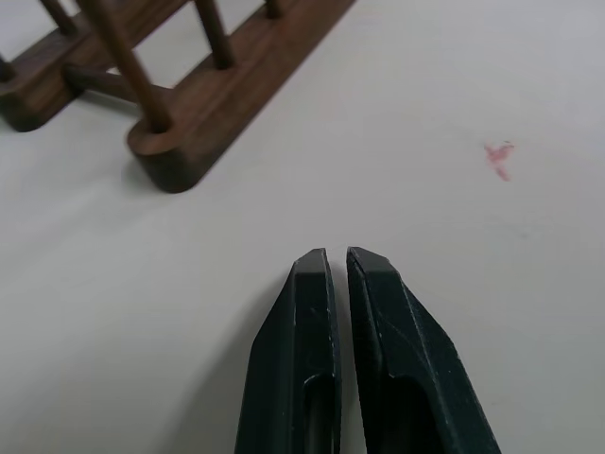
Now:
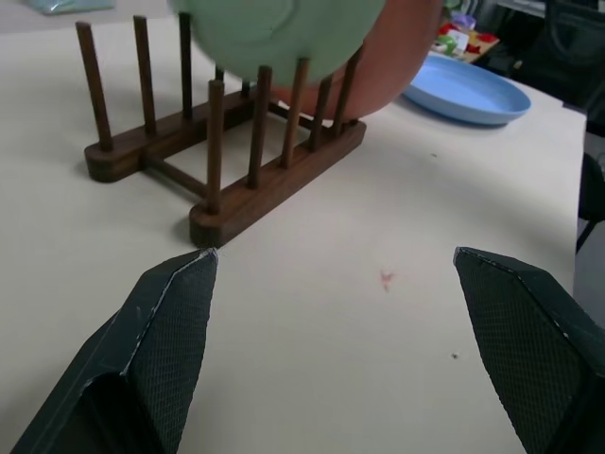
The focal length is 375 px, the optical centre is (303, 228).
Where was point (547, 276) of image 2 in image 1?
on the gripper
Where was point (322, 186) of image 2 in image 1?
[349, 34]
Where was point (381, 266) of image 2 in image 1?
[478, 138]
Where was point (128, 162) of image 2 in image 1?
[47, 88]
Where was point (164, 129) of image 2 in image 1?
[86, 22]
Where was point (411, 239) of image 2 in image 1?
[523, 75]
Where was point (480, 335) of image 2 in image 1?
on the gripper
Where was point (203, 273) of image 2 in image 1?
on the gripper
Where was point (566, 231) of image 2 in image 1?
out of view
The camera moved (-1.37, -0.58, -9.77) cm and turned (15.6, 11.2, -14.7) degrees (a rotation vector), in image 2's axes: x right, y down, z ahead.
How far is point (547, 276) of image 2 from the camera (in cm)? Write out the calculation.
Match in image 1: it moves with the camera, so can't triangulate
Estimated depth ~ 7.5 cm
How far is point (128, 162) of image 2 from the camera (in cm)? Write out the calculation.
Match in image 1: (47, 88)
Lens distortion: small
Without the rotation = (47, 88) rotated by (-15.6, -11.2, 14.7) degrees = (-9, 111)
Disparity in x = -9 - 128 = -137 px
Pixels from centre = -9 - 303 = -312 px
Depth = (focal length * move right - pixels from centre * move ahead) / disparity = (375 * (-1.37) - (-312) * (-9.77)) / (-137) = (-513.75 - 3048.24) / (-137) = -3561.99 / (-137) = 26.0 cm
